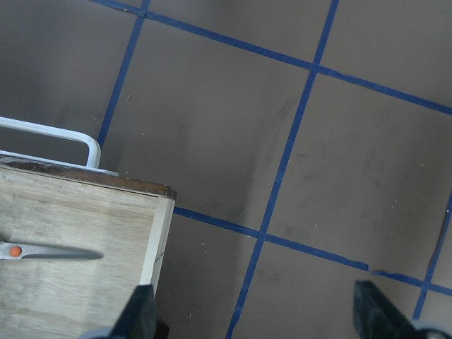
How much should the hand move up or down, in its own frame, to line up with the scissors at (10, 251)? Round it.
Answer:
down by 0.04 meters
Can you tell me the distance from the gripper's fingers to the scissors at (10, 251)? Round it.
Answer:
0.27 meters
